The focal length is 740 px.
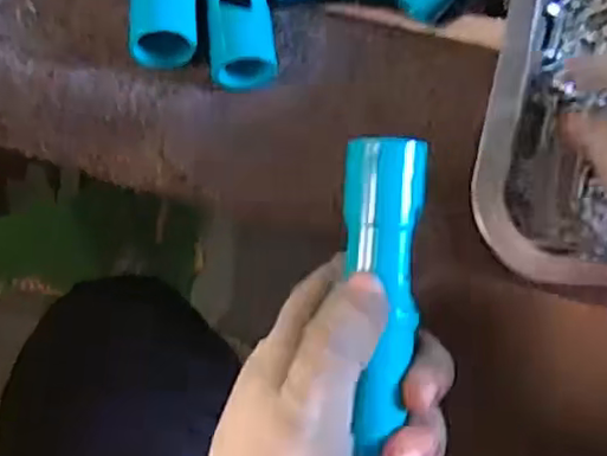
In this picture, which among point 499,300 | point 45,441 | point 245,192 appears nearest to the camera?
point 245,192

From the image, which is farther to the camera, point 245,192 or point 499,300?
point 499,300

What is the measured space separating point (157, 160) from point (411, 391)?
0.161 metres

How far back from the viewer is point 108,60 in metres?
0.341

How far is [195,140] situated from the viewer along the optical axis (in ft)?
1.125

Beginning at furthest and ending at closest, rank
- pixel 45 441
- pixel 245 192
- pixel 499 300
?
1. pixel 499 300
2. pixel 45 441
3. pixel 245 192

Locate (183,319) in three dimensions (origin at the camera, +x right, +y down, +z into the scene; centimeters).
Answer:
(-9.0, 6.7, 54.5)

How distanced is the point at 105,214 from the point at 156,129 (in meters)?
0.336

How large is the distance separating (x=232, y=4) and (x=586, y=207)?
17.7cm

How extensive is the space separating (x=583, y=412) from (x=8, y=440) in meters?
0.726

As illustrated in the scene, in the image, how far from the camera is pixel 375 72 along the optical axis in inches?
13.59

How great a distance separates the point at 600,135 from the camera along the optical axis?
0.987 ft

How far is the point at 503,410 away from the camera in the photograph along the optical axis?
0.981 metres

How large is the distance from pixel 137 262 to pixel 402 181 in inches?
19.84

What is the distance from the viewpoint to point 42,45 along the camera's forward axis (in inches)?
13.54

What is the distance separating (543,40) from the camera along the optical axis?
0.351 metres

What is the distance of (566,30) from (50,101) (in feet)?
0.795

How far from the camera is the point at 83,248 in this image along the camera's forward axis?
654 mm

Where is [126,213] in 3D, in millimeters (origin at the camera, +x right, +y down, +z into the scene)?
(-165, -13, 674)

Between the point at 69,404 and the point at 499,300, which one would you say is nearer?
the point at 69,404

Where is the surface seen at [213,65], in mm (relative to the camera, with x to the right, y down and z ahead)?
(-41, -72, 328)

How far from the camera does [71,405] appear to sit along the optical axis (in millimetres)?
485
